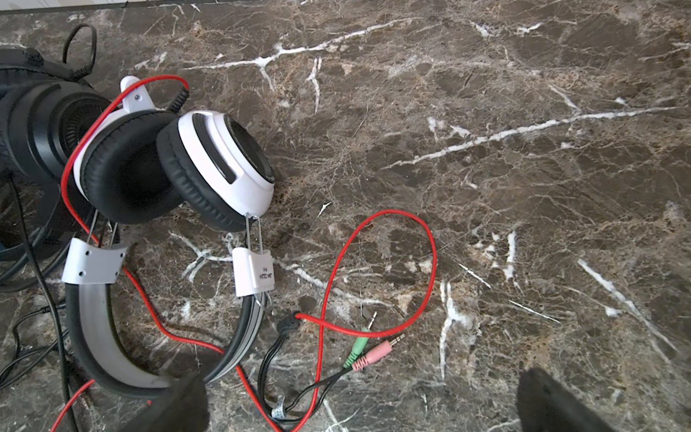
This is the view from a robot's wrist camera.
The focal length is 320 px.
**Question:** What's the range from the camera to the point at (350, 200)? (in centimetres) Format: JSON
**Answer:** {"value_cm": 31.1}

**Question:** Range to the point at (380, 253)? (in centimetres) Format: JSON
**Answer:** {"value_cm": 29.0}

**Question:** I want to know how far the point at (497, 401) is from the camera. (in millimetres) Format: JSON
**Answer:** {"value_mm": 242}

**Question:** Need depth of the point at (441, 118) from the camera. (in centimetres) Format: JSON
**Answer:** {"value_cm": 31.9}

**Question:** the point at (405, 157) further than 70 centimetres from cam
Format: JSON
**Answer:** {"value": false}

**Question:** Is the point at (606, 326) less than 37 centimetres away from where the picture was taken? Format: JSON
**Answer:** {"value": true}

